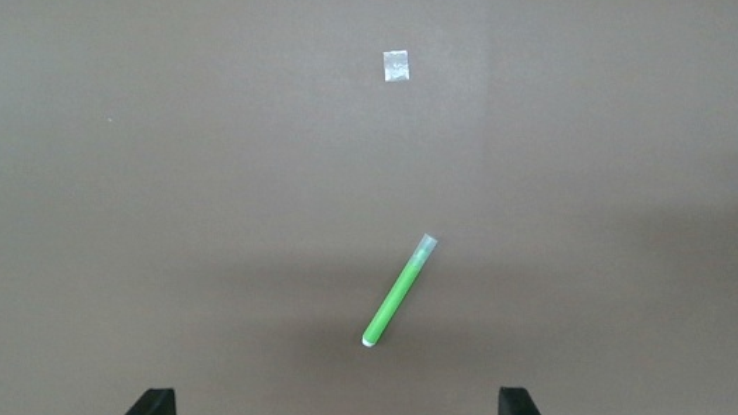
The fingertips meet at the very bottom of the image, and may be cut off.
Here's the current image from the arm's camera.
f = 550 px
Compared with the fingertips, the small pale scrap sits off to the side by 31 millimeters right.
With respect to the gripper tips, the lateral displacement of the green pen is 49 millimeters right.
The gripper, to aim squarely at the small pale scrap, must move in the image up.
The forward offset of the green pen from the gripper's fingertips along the gripper's axis is 390 millimeters.
Along the tool axis, the small pale scrap sits beyond the tool tip by 398 millimeters.
